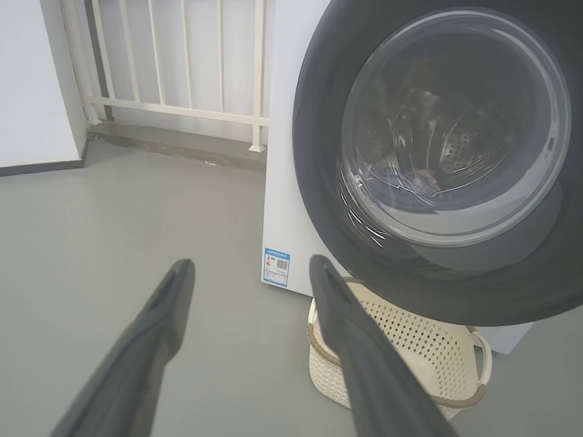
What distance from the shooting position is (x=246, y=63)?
1.42 metres

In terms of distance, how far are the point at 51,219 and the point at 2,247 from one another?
0.653ft

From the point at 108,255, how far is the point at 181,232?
0.810ft

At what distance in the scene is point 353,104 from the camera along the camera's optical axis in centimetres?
55.5

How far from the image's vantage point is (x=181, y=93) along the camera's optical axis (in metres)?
1.58

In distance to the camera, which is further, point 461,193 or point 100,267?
point 100,267

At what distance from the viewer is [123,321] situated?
2.166 feet

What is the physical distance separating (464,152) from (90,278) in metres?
0.94

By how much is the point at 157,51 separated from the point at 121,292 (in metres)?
1.31

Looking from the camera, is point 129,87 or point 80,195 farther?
point 129,87

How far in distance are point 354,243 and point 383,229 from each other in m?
0.06

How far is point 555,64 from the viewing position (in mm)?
426

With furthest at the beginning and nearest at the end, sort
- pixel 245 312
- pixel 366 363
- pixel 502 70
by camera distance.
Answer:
pixel 245 312 → pixel 502 70 → pixel 366 363

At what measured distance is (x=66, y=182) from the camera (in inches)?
51.97

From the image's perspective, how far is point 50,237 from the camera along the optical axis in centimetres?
92.5

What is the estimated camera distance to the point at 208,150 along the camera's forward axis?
1602 millimetres

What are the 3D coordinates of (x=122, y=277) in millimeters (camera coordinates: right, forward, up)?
(-483, 795, -168)

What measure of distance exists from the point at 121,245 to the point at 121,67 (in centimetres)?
122.2

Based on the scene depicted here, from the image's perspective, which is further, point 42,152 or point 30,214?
point 42,152

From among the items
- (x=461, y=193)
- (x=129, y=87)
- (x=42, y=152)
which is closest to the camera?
(x=461, y=193)

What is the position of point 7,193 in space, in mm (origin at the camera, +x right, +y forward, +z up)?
(-1268, 1180, 118)

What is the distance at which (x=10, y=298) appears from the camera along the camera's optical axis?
677 millimetres

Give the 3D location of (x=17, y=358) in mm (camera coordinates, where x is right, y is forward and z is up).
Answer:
(-578, 539, -296)
